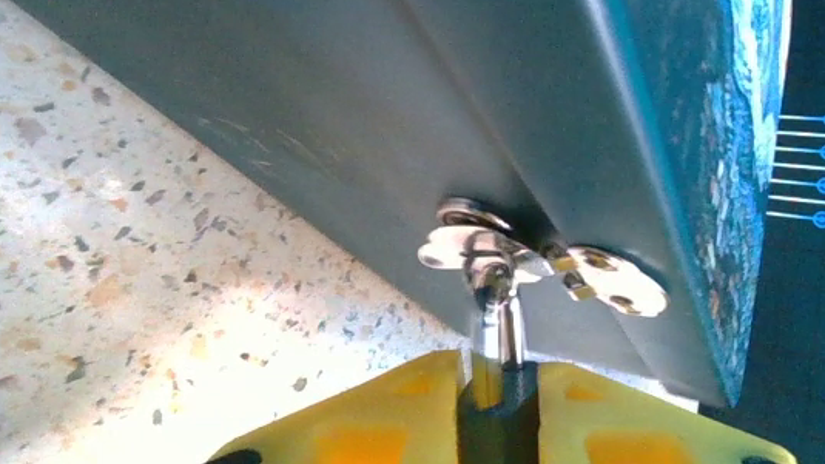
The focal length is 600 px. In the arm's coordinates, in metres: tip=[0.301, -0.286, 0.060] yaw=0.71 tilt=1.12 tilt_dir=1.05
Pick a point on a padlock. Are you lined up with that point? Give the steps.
Padlock: at (500, 457)
Going straight down, the gripper lands at: (272, 327)
Error right in the picture: about -0.019 m (as if seen from straight overhead; perspective puts the point's pixel right of the landing spot)
Error up in the picture: about 0.003 m
Picture right, in the arm's axes = (cos(yaw), sin(yaw)) = (cos(0.71), sin(0.71)) = (0.758, 0.652)
Picture up, in the arm's axes = (-sin(yaw), cos(yaw)) = (-0.652, 0.758)
Move = error right * picture right + error up * picture up = -0.019 * (0.758, 0.652) + 0.003 * (-0.652, 0.758) = (-0.016, -0.010) m
Target = tip + move = (0.301, -0.286) + (-0.016, -0.010) = (0.285, -0.296) m
Length of the move = sqrt((-0.016)^2 + (-0.010)^2) = 0.019 m
Lined up (within 0.02 m)? 0.019 < 0.02, so yes
